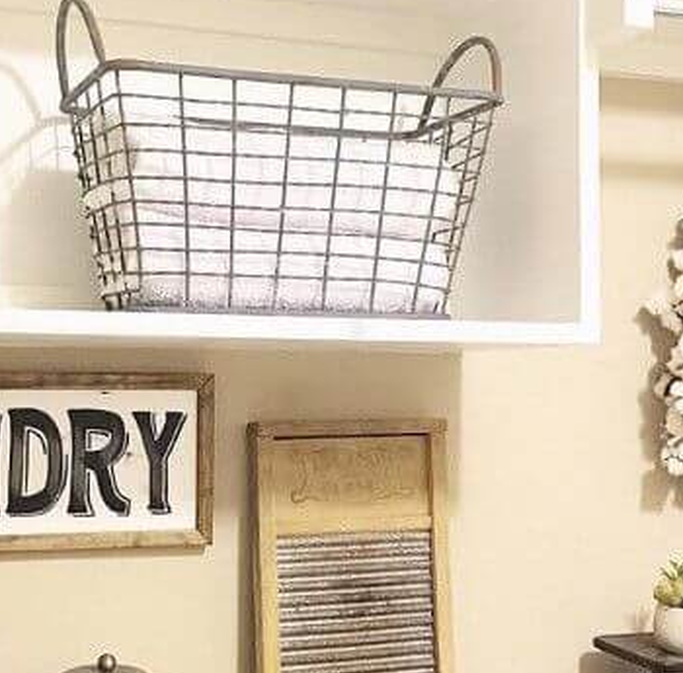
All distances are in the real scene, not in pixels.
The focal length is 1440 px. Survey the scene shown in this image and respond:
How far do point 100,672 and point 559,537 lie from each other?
0.61 meters

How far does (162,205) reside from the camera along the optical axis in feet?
4.20

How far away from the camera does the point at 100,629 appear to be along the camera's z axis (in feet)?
5.01

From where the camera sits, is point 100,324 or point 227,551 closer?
point 100,324

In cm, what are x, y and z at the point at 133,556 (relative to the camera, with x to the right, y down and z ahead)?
(-22, 24, 154)

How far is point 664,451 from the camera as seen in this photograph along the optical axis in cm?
178

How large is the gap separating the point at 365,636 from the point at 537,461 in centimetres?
31

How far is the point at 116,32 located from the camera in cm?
153

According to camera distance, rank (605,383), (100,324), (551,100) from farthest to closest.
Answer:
(605,383), (551,100), (100,324)

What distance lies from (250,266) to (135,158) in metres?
0.14

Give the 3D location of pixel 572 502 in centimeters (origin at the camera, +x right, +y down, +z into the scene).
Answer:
(28, 20, 176)

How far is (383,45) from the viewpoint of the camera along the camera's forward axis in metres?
1.64

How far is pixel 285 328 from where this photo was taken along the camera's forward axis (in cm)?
128

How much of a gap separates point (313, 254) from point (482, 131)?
0.33 metres

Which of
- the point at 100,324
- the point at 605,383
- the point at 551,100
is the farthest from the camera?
the point at 605,383

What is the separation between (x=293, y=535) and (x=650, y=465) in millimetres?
494

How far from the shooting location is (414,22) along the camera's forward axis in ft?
5.40

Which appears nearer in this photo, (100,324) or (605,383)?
(100,324)

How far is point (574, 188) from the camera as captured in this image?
143 centimetres

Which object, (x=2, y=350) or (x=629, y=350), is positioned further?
(x=629, y=350)

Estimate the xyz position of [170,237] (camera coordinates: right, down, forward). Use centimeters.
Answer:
(-15, -9, 128)

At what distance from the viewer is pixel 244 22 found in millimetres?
1580

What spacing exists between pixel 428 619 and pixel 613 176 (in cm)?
59
